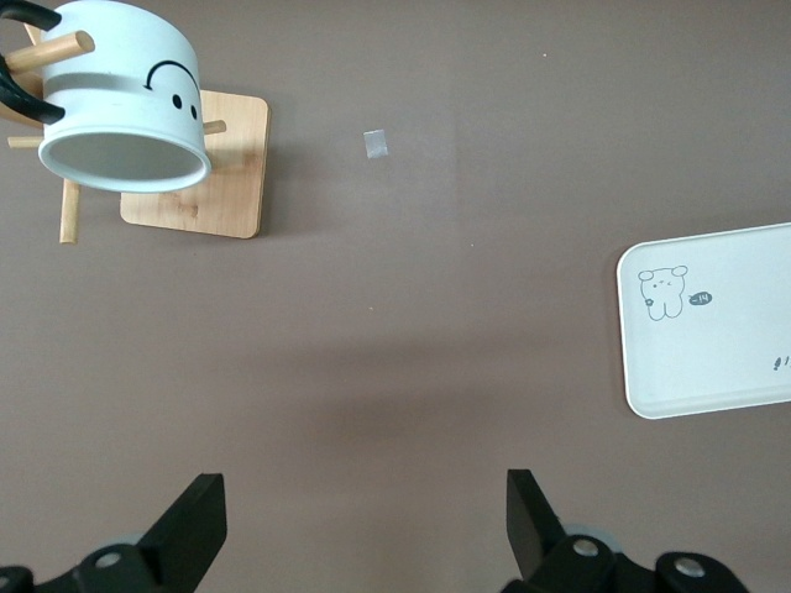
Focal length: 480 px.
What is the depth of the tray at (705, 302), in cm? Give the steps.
Actual size ≈ 21.6 cm
Edge pixels: (701, 236), (717, 409)
Size in pixels = sqrt((717 - 701)^2 + (409 - 236)^2) = 174 px
Distance = focal length * actual size / size in pixels = 480 * 21.6 / 174 = 59.6 cm
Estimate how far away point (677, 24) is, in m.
0.537
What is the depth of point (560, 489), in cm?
60.5
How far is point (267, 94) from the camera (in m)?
0.547
